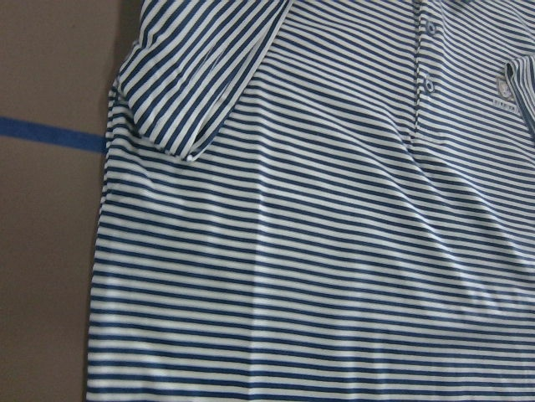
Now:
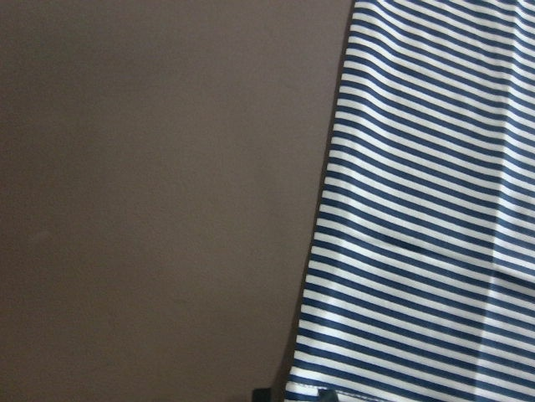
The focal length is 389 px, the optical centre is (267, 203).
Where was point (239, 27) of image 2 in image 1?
out of view
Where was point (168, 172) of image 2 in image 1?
out of view
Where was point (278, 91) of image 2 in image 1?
out of view
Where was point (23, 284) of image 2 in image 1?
out of view
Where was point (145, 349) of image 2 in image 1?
out of view
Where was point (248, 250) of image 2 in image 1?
out of view
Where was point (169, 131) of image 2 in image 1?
out of view
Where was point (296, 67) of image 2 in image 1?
out of view
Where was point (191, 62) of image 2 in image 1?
out of view
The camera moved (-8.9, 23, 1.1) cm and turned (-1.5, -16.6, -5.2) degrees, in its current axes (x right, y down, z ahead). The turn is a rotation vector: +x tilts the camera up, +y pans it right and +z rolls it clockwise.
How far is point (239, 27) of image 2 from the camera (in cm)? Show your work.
Same point in image 1: out of view, so can't triangulate
Depth by eye ~ 18.1 cm
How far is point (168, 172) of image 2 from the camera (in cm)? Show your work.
Same point in image 1: out of view, so can't triangulate
Depth by eye ~ 16.9 cm
